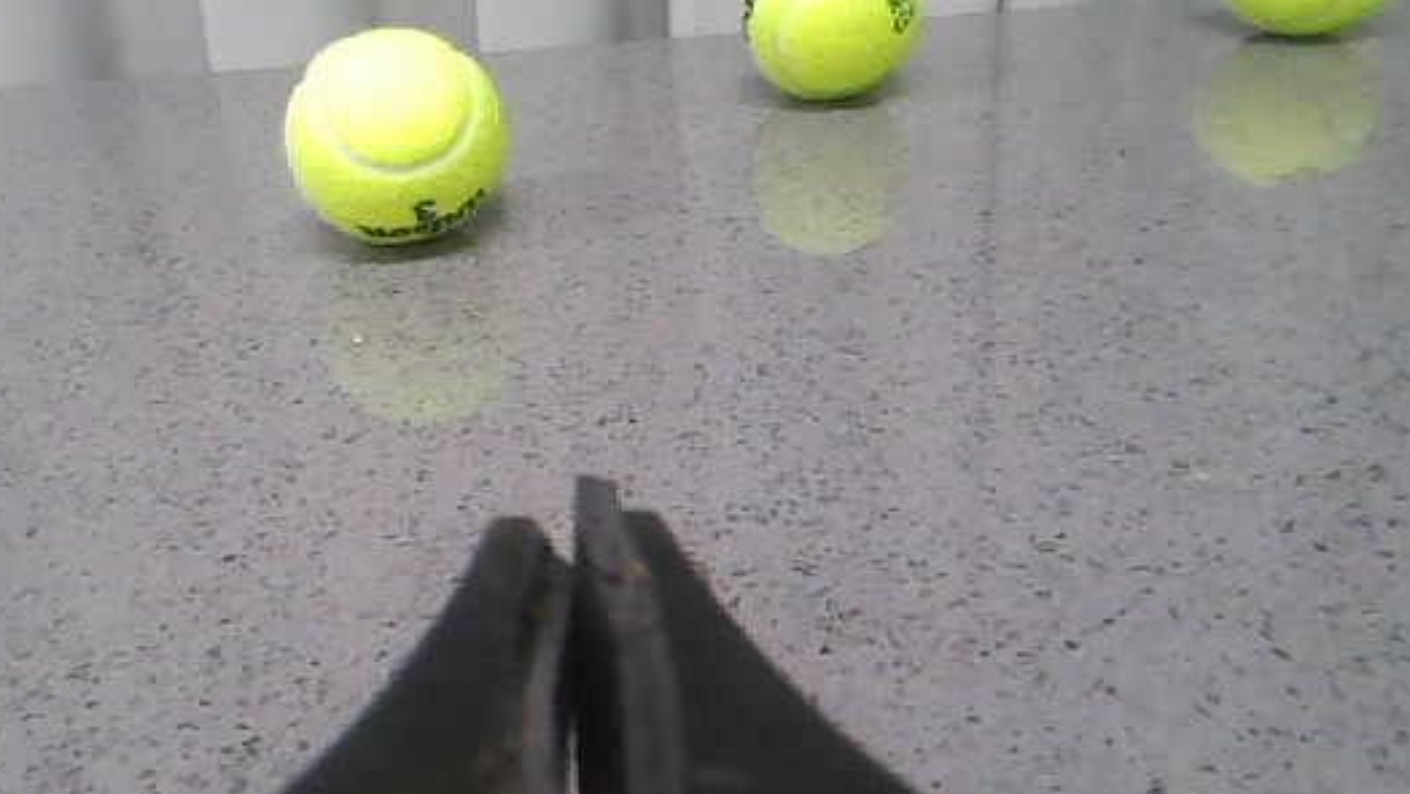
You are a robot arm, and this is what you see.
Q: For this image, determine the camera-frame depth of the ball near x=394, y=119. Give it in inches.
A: 15.3 inches
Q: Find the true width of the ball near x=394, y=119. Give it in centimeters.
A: 6.6 centimeters
